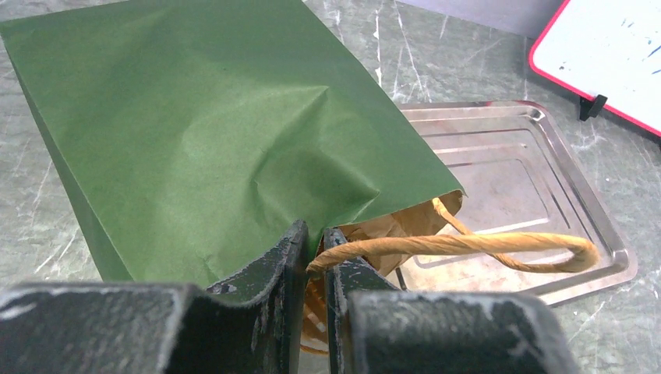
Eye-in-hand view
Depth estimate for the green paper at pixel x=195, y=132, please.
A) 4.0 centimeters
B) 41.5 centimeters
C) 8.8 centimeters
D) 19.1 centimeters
D)
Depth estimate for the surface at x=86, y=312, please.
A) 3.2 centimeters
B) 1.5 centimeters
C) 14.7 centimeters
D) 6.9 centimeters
A)
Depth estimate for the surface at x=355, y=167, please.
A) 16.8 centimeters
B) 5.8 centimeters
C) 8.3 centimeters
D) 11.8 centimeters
A)
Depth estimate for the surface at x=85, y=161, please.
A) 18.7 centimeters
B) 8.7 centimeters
A)
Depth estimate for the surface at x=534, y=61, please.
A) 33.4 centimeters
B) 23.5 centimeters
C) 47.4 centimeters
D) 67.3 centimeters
C)
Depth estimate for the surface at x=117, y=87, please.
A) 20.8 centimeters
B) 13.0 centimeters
A)
